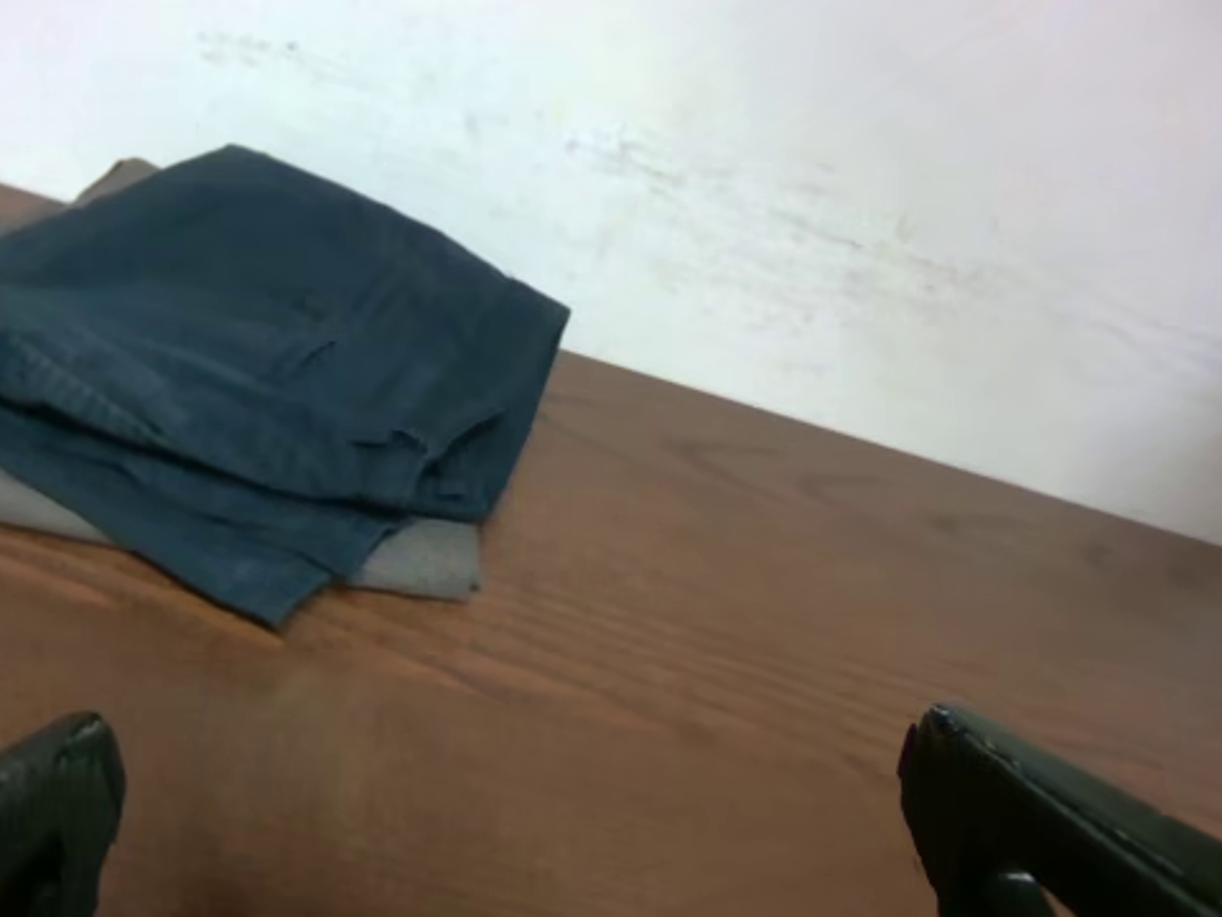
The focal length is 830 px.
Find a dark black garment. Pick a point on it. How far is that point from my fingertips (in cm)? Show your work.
Where the fingertips would meet: at (506, 753), depth ≈ 9.5 cm
Dark black garment: at (230, 355), depth ≈ 39.5 cm
Forward = object depth − fingertip depth = 39.5 − 9.5 = 30.0 cm
Right of the fingertips ≈ -13.5 cm
Down from the fingertips ≈ -8.4 cm
Total distance = √(forward² + right² + down²) = √(30.0² + (-13.5)² + (-8.4)²) = 34.0 cm
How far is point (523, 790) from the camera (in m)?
0.290
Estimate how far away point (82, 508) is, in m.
0.311
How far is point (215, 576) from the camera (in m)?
0.310
